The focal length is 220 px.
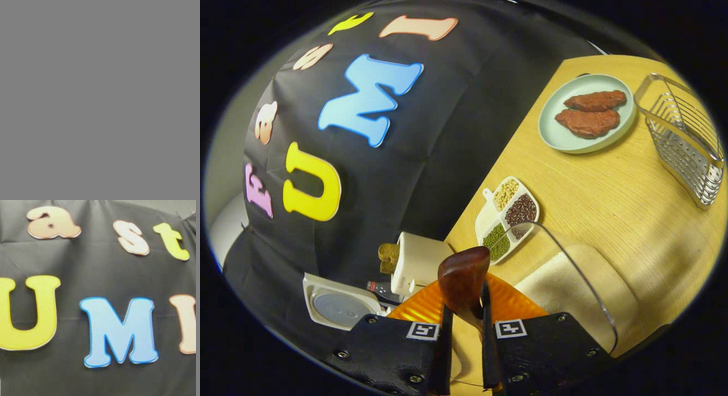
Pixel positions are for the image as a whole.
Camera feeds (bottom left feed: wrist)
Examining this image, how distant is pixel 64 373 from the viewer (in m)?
0.841

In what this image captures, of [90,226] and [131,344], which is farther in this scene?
[90,226]

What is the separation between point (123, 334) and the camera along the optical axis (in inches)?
38.26

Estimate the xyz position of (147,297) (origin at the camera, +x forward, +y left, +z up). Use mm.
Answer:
(1088, -254, 18)

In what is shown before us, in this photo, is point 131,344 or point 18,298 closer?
point 18,298

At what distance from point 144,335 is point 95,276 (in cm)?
36.4

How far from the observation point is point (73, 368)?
861 mm

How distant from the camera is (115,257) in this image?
1.099 m

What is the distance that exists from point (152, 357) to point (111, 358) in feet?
0.720

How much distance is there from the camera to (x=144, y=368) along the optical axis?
3.179 feet

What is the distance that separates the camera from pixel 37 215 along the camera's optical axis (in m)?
1.072

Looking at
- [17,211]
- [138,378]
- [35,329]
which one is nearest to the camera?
[35,329]

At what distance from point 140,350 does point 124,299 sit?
0.265 m

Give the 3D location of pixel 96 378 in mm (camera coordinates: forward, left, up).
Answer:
(885, -13, -378)

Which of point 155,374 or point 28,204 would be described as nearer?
point 155,374

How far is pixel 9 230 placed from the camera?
0.999m

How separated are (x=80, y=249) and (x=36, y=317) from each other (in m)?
0.444

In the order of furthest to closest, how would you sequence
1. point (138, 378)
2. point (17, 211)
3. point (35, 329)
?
point (17, 211) > point (138, 378) > point (35, 329)

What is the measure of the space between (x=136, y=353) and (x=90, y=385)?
270 mm

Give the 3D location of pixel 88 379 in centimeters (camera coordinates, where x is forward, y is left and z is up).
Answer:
(87.2, 2.5, -38.0)

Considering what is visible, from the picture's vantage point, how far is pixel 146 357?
97.9 centimetres

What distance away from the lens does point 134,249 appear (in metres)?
1.156

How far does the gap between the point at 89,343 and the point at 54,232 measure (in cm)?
61.6
